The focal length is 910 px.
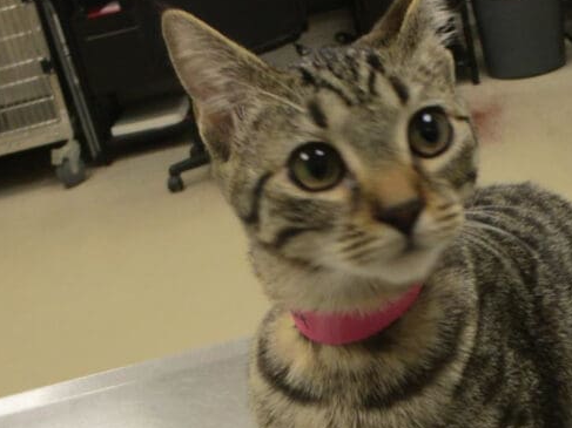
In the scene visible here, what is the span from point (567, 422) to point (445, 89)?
33 cm

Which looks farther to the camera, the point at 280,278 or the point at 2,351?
the point at 2,351

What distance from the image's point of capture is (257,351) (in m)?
0.90

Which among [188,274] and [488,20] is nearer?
[188,274]

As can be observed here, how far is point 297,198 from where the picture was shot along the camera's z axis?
72 cm

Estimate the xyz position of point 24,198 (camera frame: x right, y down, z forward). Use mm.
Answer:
(-1025, -60, 3561)

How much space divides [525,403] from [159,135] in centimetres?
309

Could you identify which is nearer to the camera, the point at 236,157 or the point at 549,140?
the point at 236,157

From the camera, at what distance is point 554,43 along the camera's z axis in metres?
3.44

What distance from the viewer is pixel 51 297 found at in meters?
2.73

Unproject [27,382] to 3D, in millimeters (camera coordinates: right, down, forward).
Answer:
(-661, 433, 2329)

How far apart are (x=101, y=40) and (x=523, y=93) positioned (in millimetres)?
1588

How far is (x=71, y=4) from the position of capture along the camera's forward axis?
351cm

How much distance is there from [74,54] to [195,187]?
745 millimetres

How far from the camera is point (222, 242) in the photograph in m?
2.77

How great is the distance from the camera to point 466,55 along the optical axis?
3.49 metres

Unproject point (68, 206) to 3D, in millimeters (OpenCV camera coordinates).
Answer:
(-801, -26, 3351)

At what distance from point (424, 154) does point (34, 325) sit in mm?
2078

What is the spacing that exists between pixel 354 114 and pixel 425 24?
0.13 meters

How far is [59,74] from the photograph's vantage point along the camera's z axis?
11.6 ft

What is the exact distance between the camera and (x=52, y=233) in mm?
3152

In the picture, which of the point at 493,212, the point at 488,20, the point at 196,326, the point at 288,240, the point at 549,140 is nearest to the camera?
the point at 288,240

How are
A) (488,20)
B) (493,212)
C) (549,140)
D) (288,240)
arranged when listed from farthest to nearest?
1. (488,20)
2. (549,140)
3. (493,212)
4. (288,240)
